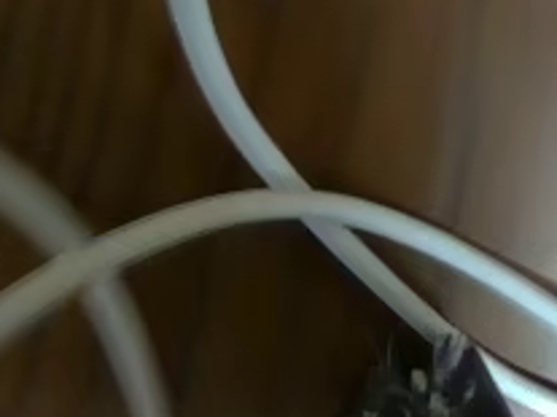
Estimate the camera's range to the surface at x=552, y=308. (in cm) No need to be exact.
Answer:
10 cm or so.
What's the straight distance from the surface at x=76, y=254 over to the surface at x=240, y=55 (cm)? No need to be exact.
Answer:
Straight line: 3 cm.
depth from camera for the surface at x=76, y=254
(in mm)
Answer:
The depth is 99 mm.
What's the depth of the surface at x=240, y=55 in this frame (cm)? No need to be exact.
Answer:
It's about 9 cm away.
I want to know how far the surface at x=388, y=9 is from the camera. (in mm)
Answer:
89 mm.
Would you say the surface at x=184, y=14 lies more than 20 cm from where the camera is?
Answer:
no
